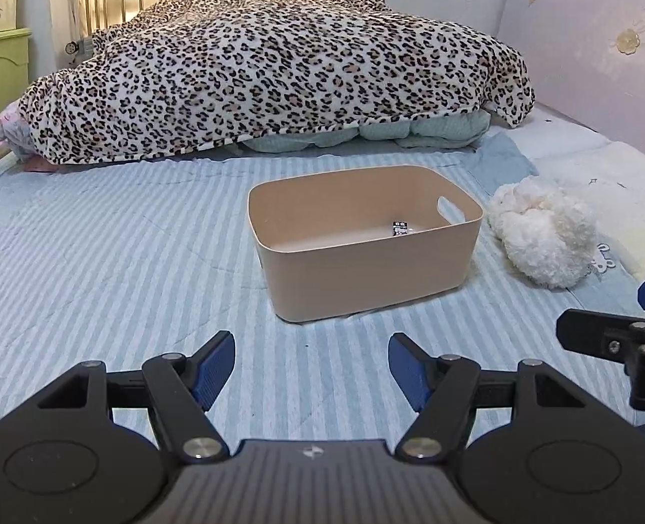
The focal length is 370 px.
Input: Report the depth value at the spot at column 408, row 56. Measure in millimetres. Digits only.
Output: 808
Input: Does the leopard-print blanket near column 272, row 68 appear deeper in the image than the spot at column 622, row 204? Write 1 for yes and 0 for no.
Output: 1
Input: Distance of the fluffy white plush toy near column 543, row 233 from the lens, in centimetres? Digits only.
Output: 49.2
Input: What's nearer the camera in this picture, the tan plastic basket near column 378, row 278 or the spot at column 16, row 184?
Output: tan plastic basket near column 378, row 278
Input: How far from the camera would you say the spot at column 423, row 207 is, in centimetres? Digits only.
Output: 61.1
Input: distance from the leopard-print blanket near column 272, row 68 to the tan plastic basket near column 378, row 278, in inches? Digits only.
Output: 24.1
